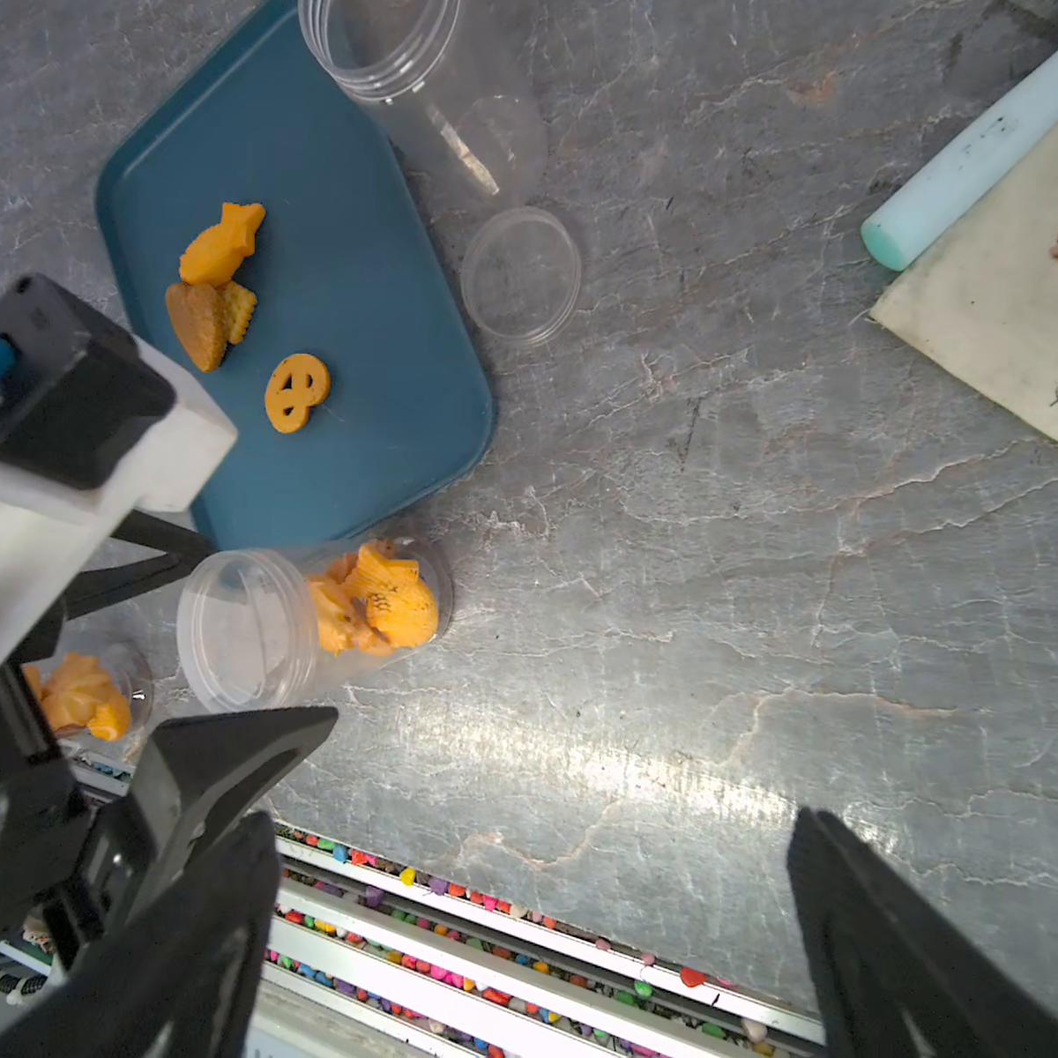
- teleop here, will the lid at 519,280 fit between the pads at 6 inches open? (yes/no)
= yes
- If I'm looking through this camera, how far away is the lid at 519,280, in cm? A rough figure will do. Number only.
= 32
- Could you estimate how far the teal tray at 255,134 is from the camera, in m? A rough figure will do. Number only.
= 0.38
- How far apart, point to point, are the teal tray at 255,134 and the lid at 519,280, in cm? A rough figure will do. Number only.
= 22
